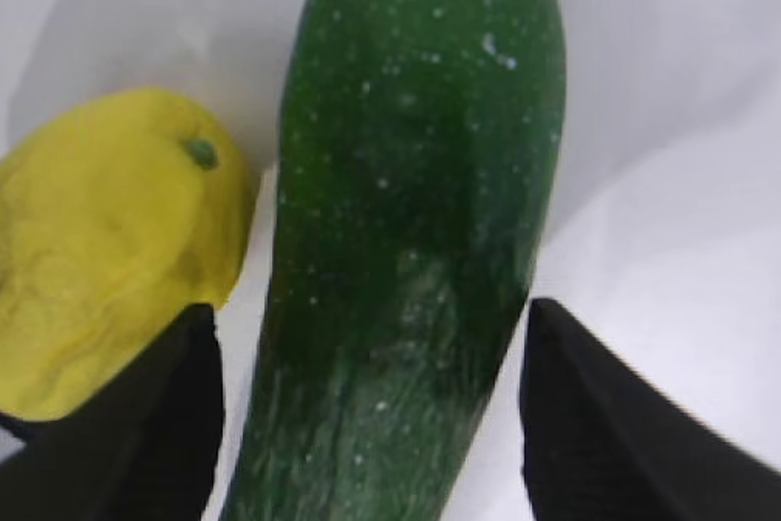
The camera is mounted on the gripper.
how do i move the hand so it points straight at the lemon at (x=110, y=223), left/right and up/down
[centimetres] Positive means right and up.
(-4, 2)
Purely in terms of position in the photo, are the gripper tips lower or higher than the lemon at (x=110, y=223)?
lower
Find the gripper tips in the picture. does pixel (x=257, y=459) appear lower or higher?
lower
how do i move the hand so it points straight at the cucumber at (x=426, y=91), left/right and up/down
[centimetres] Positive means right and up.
(1, 4)
